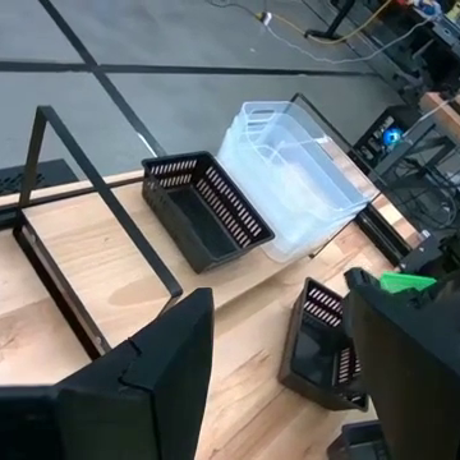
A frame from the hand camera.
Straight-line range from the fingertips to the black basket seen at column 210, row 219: 44 cm.
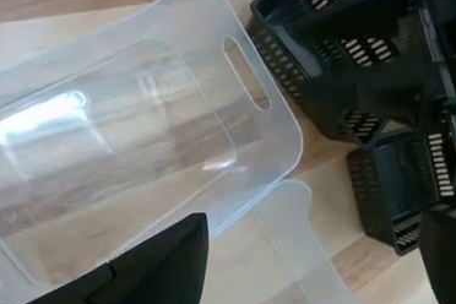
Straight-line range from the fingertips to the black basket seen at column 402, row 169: 37 cm.
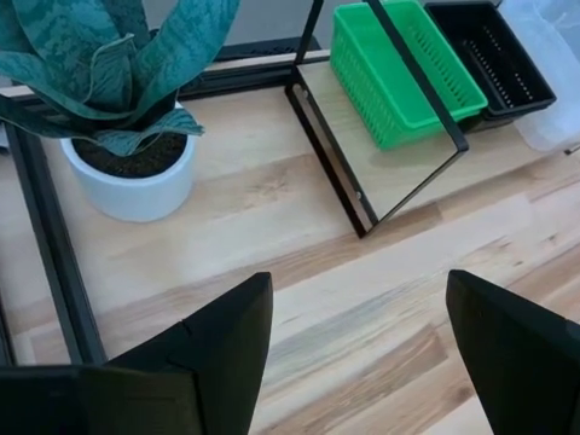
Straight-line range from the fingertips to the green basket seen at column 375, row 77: 31 cm.
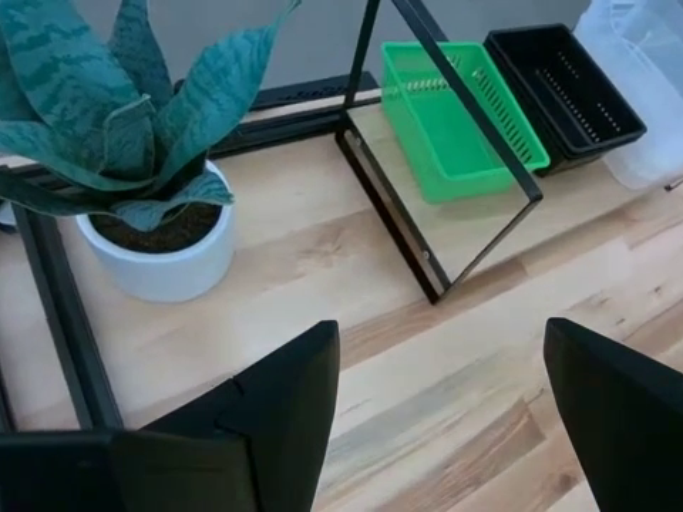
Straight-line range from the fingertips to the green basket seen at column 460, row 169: 31 cm.
